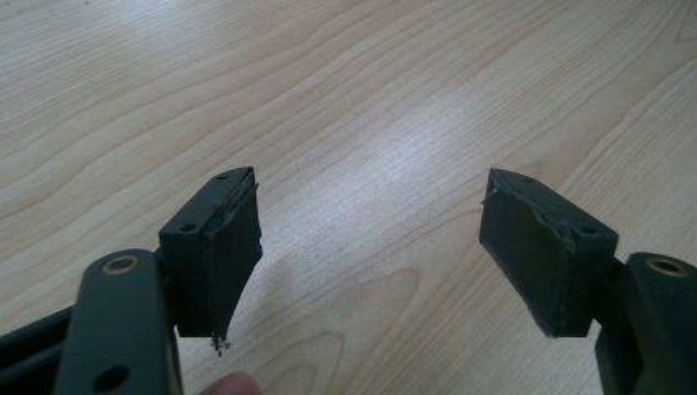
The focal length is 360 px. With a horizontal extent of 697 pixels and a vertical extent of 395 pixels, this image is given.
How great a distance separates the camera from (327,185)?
152 millimetres

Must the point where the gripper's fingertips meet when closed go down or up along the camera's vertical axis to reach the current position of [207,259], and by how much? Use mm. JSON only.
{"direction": "down", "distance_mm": 17}

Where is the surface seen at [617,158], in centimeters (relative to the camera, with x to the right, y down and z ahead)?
(13.0, -1.9, 17.1)

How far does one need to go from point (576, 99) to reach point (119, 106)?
22.3 centimetres

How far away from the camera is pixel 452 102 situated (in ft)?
0.578

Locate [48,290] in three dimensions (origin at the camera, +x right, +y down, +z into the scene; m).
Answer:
(-0.107, 0.033, 0.126)

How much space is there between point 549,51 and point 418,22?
0.075 m

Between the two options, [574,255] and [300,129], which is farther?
[300,129]

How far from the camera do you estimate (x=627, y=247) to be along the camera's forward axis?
0.151 metres

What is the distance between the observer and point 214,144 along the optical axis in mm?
155

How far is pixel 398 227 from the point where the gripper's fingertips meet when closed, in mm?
45

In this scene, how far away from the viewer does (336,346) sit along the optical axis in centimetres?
12.6

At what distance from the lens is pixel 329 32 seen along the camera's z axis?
18.9 cm

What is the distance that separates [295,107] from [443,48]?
0.088 meters

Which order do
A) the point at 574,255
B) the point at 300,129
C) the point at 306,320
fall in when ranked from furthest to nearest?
the point at 300,129, the point at 306,320, the point at 574,255

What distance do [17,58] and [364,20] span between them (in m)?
0.169

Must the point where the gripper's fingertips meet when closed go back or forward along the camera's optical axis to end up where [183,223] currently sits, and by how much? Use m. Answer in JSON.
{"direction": "back", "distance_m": 0.032}

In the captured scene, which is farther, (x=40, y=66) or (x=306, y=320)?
(x=40, y=66)

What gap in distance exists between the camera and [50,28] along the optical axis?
0.175m

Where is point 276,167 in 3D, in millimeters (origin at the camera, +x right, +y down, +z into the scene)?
(-31, -13, 153)

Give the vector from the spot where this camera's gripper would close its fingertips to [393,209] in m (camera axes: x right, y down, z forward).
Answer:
(0.014, 0.010, 0.042)

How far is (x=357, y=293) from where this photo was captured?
134mm

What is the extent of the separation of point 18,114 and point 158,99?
5.7 cm

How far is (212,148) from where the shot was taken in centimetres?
15.4

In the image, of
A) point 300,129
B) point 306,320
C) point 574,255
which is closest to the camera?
point 574,255

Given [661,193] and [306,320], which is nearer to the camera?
[306,320]

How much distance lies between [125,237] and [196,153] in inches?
1.70
